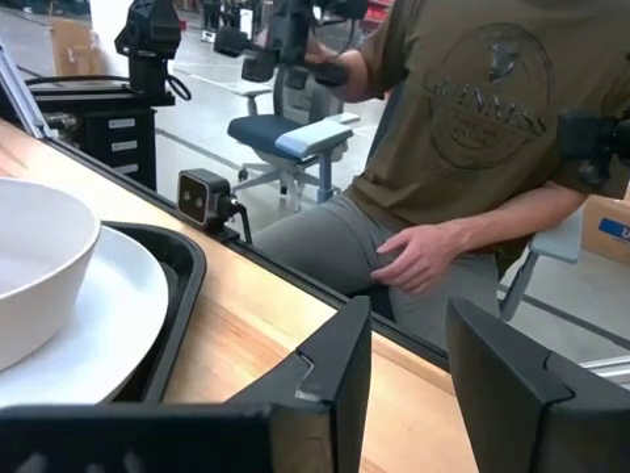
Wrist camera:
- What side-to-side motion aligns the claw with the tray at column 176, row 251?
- 176 mm to the left
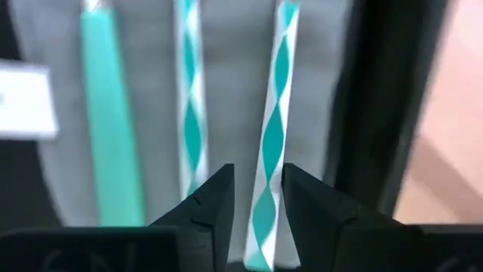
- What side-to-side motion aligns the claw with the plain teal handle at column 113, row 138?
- 63 mm to the left
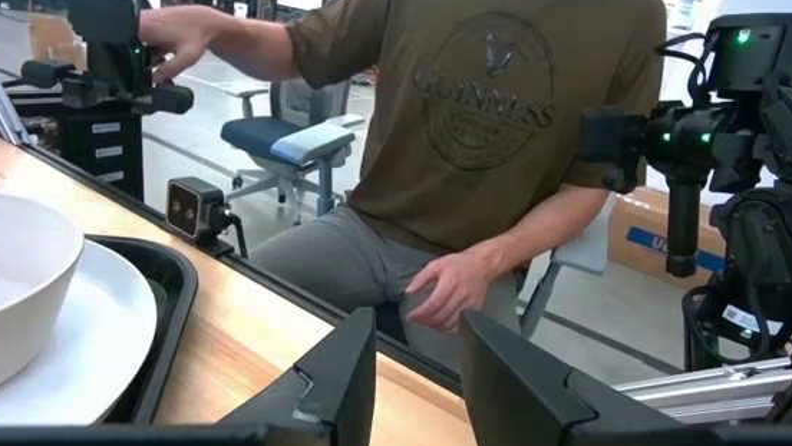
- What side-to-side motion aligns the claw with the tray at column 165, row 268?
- 174 mm to the left
